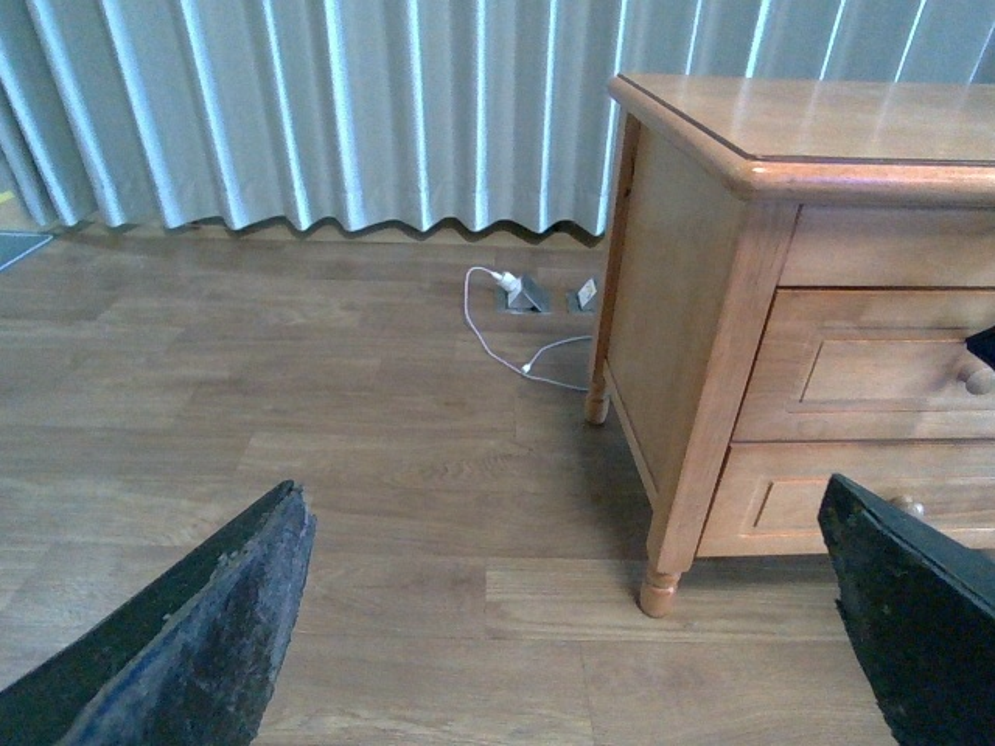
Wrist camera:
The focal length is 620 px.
What's the lateral misalignment of the top drawer at column 858, row 247 relative to the jaws? Use millimeters. right by 247 mm
Would moving the gripper 900 mm in its pointing direction leave it still before the top drawer at column 858, row 247? no
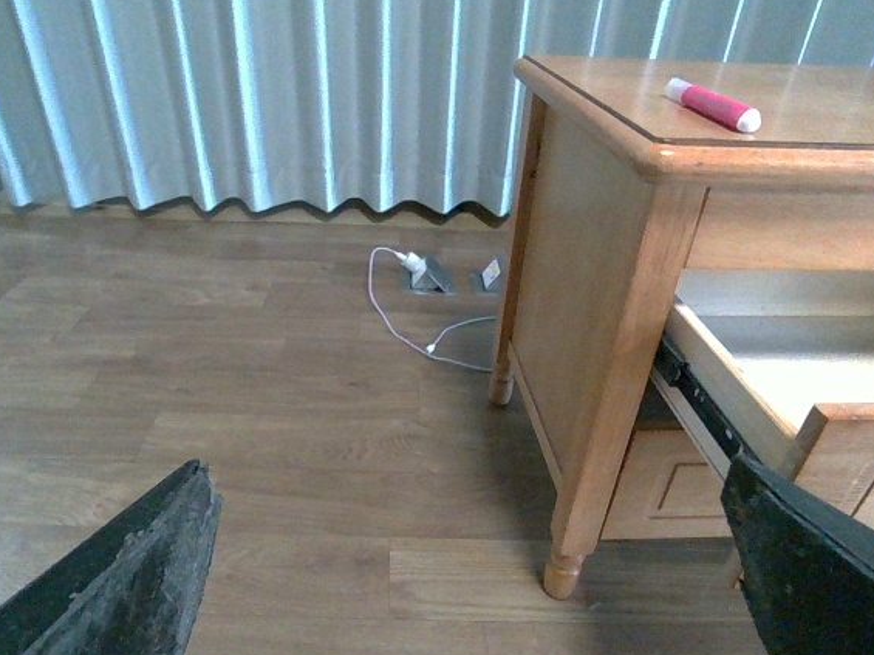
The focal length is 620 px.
What's the lateral misalignment of the pink marker relative to the jaws? Use millimeters. right by 216 mm
Would moving the gripper 600 mm in its pointing direction leave it still before the pink marker? no
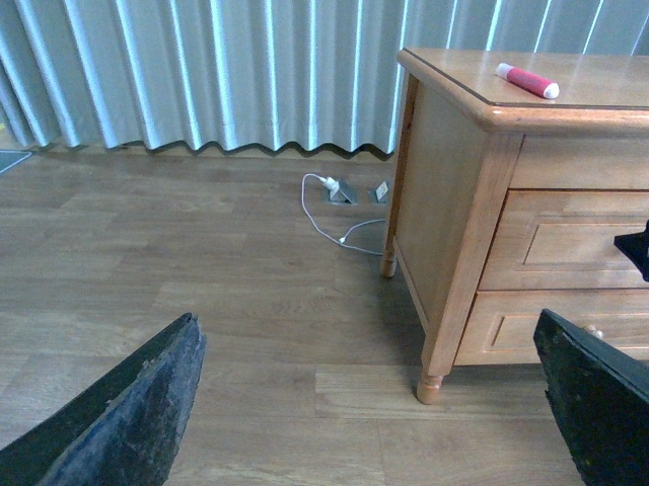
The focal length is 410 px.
What's the lateral misalignment of the top drawer at column 553, row 162 relative to the jaws? Use millimeters. right by 237 mm
Would moving the gripper 150 mm in its pointing direction leave it still before the pink marker? yes
